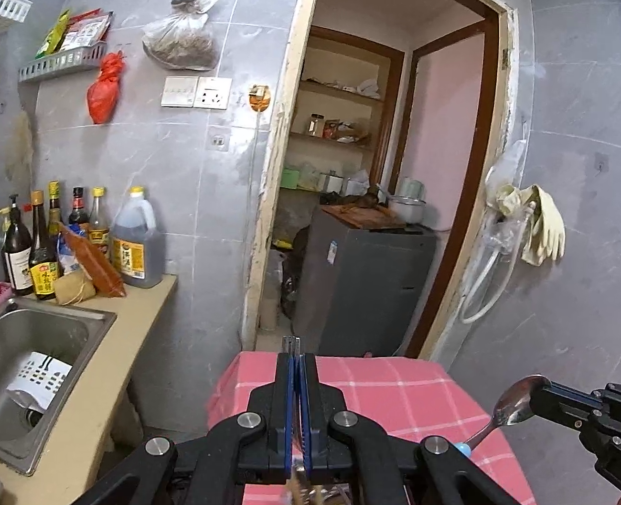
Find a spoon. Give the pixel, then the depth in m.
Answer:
[520, 400], 0.125 m

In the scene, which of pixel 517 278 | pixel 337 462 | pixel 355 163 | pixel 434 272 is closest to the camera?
pixel 337 462

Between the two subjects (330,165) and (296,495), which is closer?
(296,495)

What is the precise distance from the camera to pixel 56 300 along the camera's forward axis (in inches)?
19.71

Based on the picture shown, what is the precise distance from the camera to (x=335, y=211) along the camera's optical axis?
1395mm

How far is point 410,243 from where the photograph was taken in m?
1.299

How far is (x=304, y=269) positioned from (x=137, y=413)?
3.803 ft

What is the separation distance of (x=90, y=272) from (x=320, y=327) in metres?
1.056

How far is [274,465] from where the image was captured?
5.9 cm

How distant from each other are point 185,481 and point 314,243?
1497 mm

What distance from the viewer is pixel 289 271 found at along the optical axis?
184.9 cm

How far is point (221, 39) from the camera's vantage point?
57.6 cm

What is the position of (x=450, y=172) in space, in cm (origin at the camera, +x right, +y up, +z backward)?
(69.3, 41.2, -130.9)

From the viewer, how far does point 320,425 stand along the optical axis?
0.072m

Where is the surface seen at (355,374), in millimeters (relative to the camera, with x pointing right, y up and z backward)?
(87, -226, -511)

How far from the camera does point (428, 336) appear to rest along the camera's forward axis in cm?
106.3

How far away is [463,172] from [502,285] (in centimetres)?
61.1

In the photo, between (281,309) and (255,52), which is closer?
(255,52)
